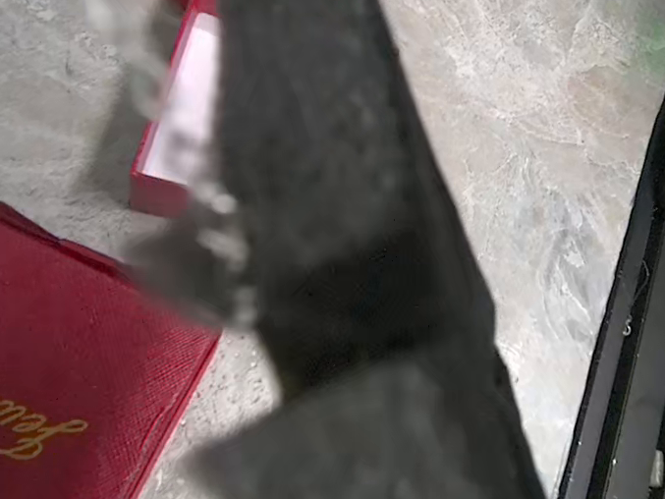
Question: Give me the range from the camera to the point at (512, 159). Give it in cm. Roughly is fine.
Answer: about 31 centimeters

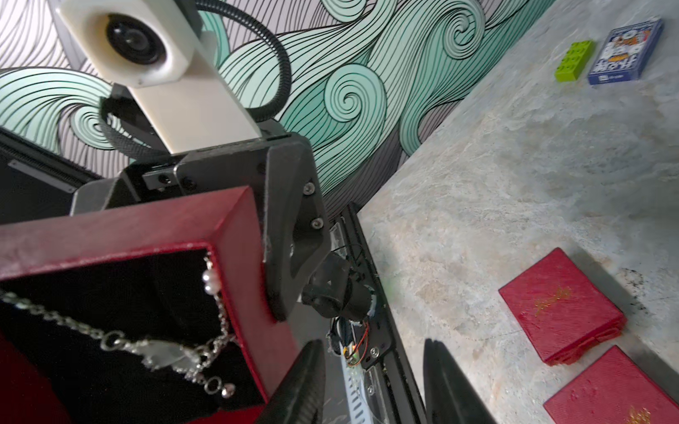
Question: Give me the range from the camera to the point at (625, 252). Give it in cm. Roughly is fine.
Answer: about 28 centimeters

